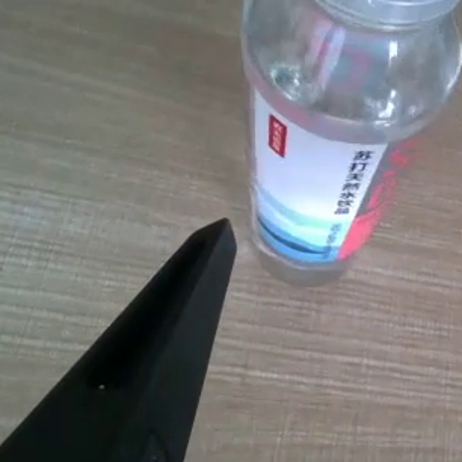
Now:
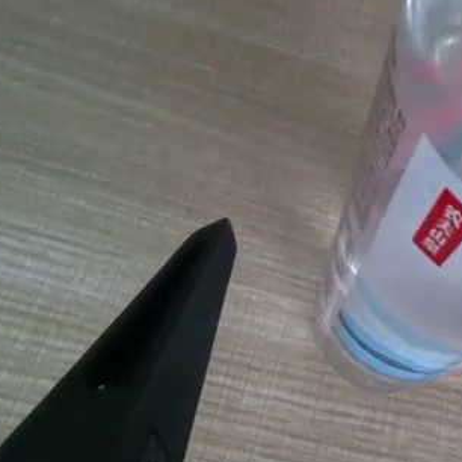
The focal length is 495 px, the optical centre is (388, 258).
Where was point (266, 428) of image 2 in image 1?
[221, 317]
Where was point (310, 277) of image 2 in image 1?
[243, 207]
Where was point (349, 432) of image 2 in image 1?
[284, 316]
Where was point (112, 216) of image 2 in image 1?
[87, 172]
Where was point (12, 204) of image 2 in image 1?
[6, 167]
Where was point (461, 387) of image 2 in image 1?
[368, 281]
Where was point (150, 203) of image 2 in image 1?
[115, 159]
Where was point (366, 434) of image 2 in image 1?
[296, 317]
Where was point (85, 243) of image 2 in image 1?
[68, 193]
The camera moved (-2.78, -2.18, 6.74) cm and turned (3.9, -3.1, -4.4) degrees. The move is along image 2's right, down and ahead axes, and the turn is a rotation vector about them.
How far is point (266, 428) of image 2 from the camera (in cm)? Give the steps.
In image 1: (221, 317)
Lens distortion: small
With the camera's turn undone = (221, 317) rotated by (-3.9, 3.1, 4.4) degrees = (244, 338)
Parallax in y = 338 - 428 = -90 px
Pixels from centre = 338 - 258 = 80 px
Depth = (focal length * move down - pixels from centre * move ahead) / parallax = (495 * (-2.18) - 80 * 6.74) / (-90) = (-1079.1 - 539.2) / (-90) = -1618.3 / (-90) = 18.0 cm
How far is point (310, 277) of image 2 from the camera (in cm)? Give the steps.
In image 1: (243, 207)
Lens distortion: small
With the camera's turn undone = (243, 207) rotated by (-3.9, 3.1, 4.4) degrees = (275, 232)
Parallax in y = 232 - 277 = -45 px
Pixels from centre = 232 - 258 = -26 px
Depth = (focal length * move down - pixels from centre * move ahead) / parallax = (495 * (-2.18) - (-26) * 6.74) / (-45) = (-1079.1 - (-175.24)) / (-45) = -903.86 / (-45) = 20.1 cm
